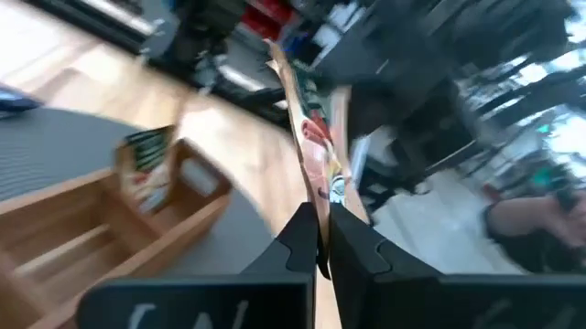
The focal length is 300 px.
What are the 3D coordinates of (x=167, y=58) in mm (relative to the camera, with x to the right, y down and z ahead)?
(-212, -179, 487)

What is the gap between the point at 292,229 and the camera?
8.2cm

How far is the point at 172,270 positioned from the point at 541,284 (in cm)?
26.2

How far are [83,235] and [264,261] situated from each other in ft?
0.720

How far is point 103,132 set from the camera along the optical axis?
1.040 feet

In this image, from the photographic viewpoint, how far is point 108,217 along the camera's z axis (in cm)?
22.9

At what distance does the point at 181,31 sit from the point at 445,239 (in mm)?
3247

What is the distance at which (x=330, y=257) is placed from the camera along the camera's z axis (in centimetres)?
9.3

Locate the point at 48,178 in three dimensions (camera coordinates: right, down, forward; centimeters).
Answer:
(-20.7, 1.0, 24.5)

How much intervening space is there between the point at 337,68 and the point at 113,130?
0.964ft

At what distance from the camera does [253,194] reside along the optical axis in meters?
0.393

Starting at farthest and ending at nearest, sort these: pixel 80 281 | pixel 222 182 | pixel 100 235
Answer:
1. pixel 222 182
2. pixel 100 235
3. pixel 80 281

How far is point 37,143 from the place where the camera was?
263mm

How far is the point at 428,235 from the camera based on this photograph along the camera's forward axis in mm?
2880

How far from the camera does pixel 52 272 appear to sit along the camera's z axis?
19.1cm

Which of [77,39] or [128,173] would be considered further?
[77,39]

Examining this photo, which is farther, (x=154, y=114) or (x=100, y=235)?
(x=154, y=114)
